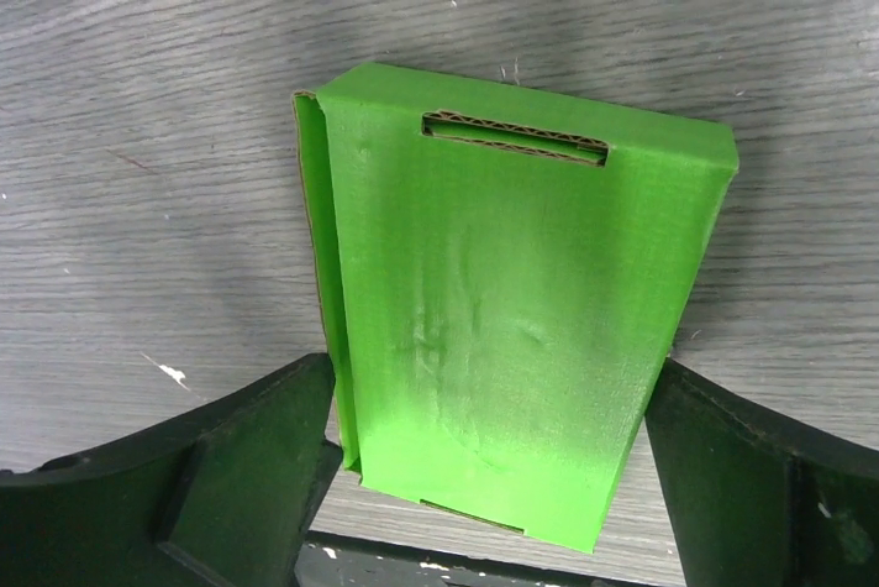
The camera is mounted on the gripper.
In the real world, how wide is the box at (x=512, y=203)?
(a) 15.3 cm
(b) 8.3 cm
(b) 8.3 cm
